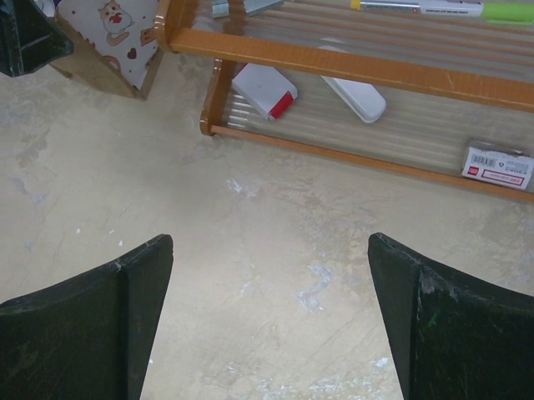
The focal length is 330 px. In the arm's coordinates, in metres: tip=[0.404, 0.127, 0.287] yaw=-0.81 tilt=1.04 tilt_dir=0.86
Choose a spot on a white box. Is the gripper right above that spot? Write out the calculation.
White box: at (490, 162)
Where the gripper would land: (307, 245)
Offset right in the image ≈ 0.210 m
Offset up in the image ≈ 0.090 m
Image right, in the arm's axes = (cos(yaw), sin(yaw)) = (cos(-0.81), sin(-0.81)) = (0.689, -0.724)
Image up, in the arm's axes = (-sin(yaw), cos(yaw)) = (0.724, 0.689)
Move = offset right × image right + offset up × image up = 0.210 × (0.689, -0.724) + 0.090 × (0.724, 0.689) = (0.210, -0.090) m
Goal = tip + move = (0.404, 0.127) + (0.210, -0.090) = (0.614, 0.037) m
Length of the move = √(0.210² + (-0.090)²) = 0.228 m
Lined up (within 0.02 m)? 0.228 ≥ 0.02, so no
